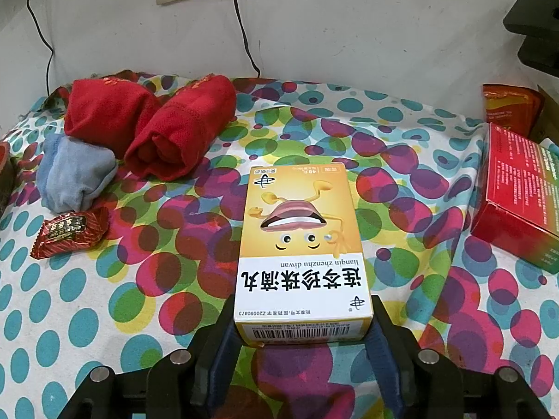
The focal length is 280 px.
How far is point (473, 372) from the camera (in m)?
0.07
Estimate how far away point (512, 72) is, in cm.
19.5
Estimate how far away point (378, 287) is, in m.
0.13
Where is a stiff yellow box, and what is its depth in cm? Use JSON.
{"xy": [302, 249], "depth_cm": 11.4}
